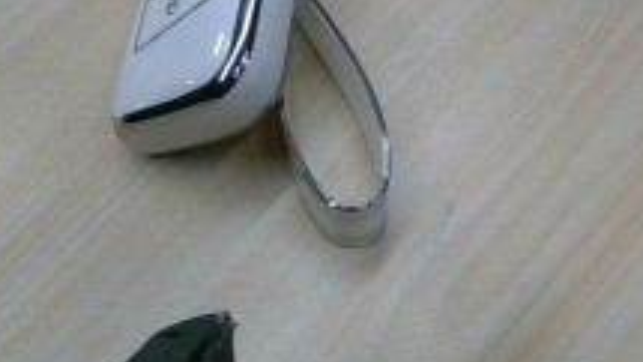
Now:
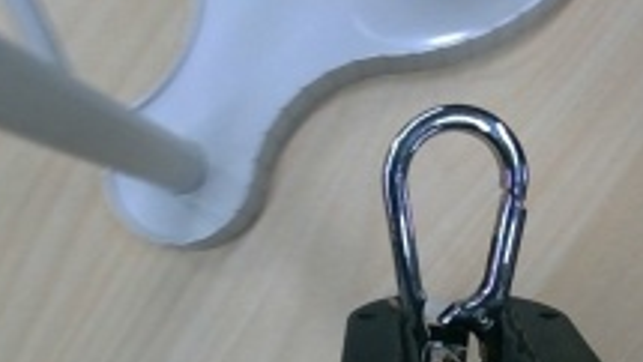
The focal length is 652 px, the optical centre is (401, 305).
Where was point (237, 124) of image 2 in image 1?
out of view
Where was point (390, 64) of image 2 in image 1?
out of view
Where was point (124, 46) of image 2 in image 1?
out of view
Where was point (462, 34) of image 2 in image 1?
out of view
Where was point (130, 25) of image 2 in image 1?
out of view
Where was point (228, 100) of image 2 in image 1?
out of view
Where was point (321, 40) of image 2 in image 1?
out of view
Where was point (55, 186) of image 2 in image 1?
out of view
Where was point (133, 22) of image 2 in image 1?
out of view
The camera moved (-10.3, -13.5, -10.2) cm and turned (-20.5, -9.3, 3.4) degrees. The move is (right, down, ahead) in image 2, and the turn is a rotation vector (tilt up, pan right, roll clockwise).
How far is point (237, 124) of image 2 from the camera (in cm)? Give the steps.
Match in image 1: out of view, so can't triangulate
Depth by eye ~ 23.7 cm
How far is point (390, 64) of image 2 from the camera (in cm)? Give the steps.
Match in image 1: out of view, so can't triangulate
Depth by eye ~ 23.6 cm
